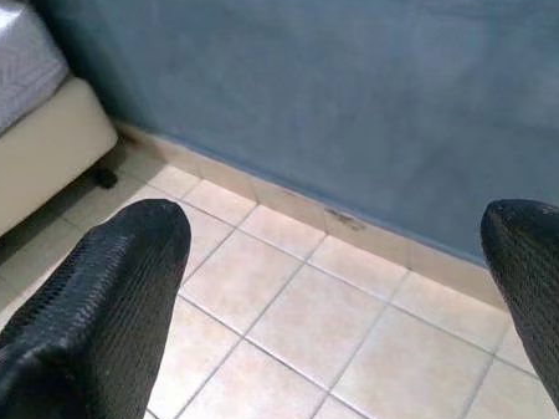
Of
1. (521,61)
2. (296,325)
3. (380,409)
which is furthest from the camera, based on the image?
(296,325)

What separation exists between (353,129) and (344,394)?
412 mm

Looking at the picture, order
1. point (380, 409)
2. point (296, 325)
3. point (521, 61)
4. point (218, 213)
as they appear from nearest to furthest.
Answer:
point (521, 61), point (380, 409), point (296, 325), point (218, 213)

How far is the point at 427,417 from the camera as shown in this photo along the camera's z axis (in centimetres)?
74.9

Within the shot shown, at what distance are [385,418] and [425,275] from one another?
25.0cm

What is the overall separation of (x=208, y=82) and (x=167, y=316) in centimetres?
87.6

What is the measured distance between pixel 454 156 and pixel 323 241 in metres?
0.393

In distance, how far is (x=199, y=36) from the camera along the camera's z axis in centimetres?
83.5

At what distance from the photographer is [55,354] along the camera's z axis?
0.198 ft

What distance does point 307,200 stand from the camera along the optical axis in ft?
3.188

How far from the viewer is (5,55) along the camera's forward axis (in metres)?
0.997

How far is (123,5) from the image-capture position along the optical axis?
91.9cm

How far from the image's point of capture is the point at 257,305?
0.943 m

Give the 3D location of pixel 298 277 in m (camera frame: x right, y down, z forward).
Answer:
(0.037, 0.127, 0.956)

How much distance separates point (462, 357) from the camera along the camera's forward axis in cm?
78.7

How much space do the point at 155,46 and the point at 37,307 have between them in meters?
0.960

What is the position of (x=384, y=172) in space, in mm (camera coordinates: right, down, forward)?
(164, -58, 779)

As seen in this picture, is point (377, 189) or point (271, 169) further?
point (271, 169)

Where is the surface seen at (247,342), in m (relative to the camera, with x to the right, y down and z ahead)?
(-0.054, 0.231, 0.902)

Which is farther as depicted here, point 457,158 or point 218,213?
point 218,213

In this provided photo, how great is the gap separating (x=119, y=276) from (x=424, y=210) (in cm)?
75.9

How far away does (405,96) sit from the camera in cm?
62.8

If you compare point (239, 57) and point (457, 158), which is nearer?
point (457, 158)
